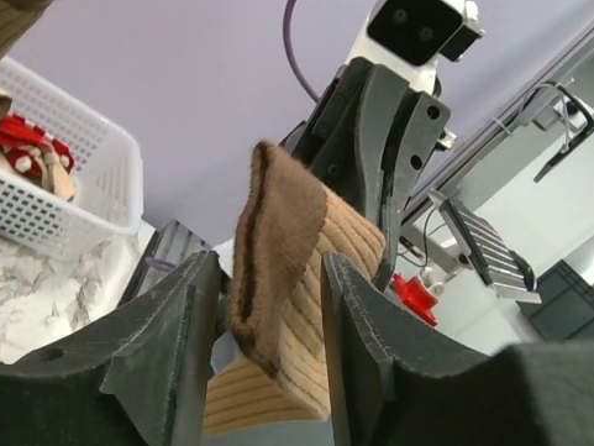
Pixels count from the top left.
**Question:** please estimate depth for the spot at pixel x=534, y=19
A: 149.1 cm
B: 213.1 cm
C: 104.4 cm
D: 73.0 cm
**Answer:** D

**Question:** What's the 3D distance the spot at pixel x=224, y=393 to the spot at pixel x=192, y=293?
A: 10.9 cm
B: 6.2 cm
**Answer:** A

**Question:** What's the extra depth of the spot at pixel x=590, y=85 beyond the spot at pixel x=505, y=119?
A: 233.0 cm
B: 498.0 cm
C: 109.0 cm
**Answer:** A

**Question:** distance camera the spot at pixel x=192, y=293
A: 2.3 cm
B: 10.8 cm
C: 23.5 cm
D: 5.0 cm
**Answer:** B

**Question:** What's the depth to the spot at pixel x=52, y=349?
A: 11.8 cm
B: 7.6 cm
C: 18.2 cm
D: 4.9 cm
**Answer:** B

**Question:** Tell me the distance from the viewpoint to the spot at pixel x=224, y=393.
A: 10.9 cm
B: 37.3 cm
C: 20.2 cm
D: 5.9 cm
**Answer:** C

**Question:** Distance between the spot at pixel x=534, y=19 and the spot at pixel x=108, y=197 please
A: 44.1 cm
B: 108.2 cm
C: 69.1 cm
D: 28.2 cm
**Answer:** C

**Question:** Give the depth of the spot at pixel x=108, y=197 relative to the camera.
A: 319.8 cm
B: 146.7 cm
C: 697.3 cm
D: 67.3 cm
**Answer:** D

